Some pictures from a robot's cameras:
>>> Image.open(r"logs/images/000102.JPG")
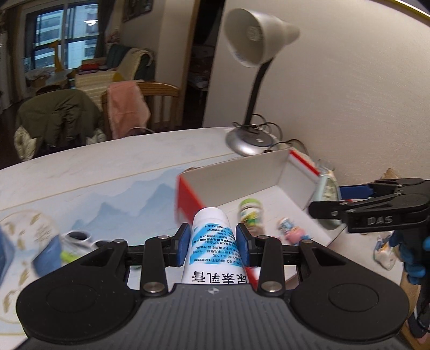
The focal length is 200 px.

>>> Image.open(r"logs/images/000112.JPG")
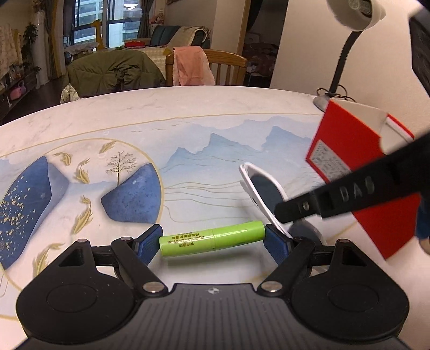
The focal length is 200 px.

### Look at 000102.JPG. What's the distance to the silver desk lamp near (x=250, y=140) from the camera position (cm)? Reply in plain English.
Somewhere near 61.0 centimeters.

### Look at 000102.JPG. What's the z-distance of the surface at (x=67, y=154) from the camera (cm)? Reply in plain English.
45.8 centimeters, roughly.

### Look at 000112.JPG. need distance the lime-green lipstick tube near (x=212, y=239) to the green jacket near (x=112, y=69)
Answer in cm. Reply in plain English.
Just about 112.2 centimeters.

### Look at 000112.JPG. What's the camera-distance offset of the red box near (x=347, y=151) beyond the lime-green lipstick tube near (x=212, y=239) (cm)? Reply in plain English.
8.7 centimeters, approximately.

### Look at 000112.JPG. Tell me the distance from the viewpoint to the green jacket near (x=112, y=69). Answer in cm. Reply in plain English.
The depth is 88.1 centimeters.

